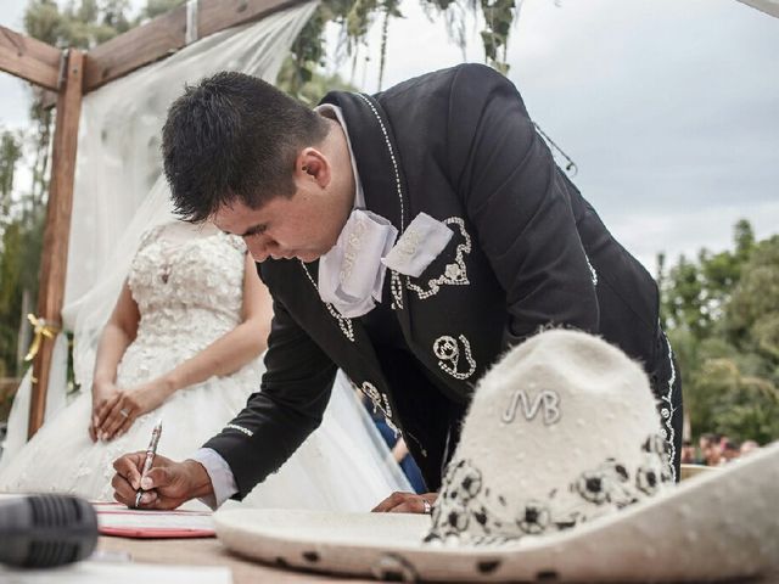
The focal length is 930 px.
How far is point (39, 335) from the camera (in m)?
3.879
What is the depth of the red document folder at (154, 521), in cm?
104.4
